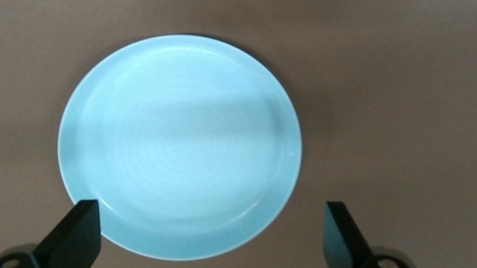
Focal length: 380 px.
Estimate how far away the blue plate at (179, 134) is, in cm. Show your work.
Real span ≈ 18.6 cm
Edge pixels: (58, 147), (300, 147)
Span in pixels = 300 − 58 = 242 px
Depth = focal length × real span ÷ span in pixels = 380 × 18.6 ÷ 242 = 29.2 cm
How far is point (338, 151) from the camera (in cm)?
32.3
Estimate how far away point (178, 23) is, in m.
0.290
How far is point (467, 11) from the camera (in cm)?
30.5
